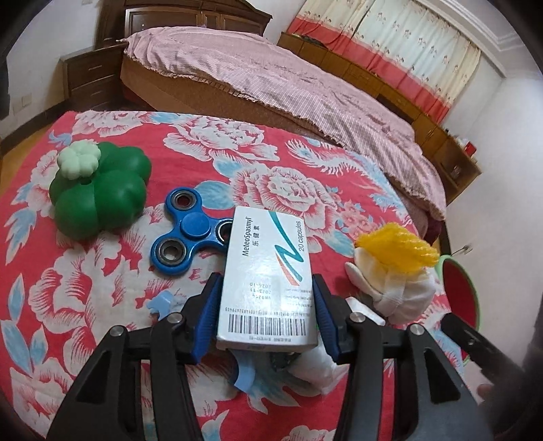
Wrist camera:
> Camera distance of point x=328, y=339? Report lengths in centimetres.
7.7 centimetres.
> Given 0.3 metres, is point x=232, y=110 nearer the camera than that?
No.
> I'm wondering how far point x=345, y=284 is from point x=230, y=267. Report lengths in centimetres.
11.0 centimetres.
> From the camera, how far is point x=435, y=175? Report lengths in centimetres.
60.8 centimetres.
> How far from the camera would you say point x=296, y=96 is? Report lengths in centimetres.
64.0 centimetres.
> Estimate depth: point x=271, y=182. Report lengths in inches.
8.3 inches.
